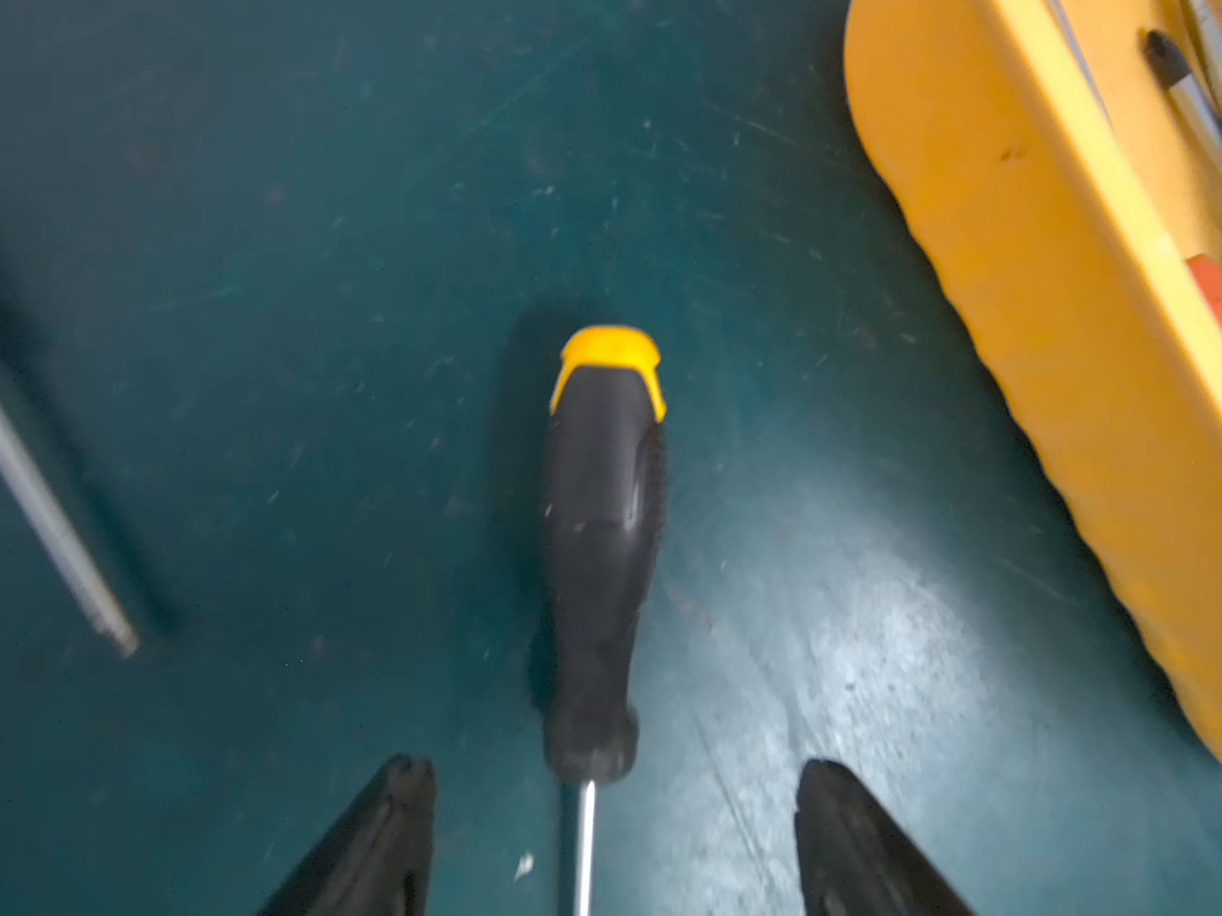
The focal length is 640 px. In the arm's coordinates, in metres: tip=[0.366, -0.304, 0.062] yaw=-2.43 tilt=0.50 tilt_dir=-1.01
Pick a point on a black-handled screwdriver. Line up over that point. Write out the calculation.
Black-handled screwdriver: pixel (602, 558)
Where the gripper would land: (604, 708)
Error right in the image: about 0.000 m
Error up in the image: about 0.030 m
Image right, in the arm's axes = (cos(yaw), sin(yaw)) = (cos(-2.43), sin(-2.43)) = (-0.757, -0.653)
Image up, in the arm's axes = (-sin(yaw), cos(yaw)) = (0.653, -0.757)
Move = error right * image right + error up * image up = 0.000 * (-0.757, -0.653) + 0.030 * (0.653, -0.757) = (0.020, -0.023) m
Target = tip + move = (0.366, -0.304) + (0.020, -0.023) = (0.386, -0.327) m
Distance to move = sqrt(0.020^2 + (-0.023)^2) = 0.030 m
Lined up to begin with (within 0.02 m)? 0.030 >= 0.02, so no
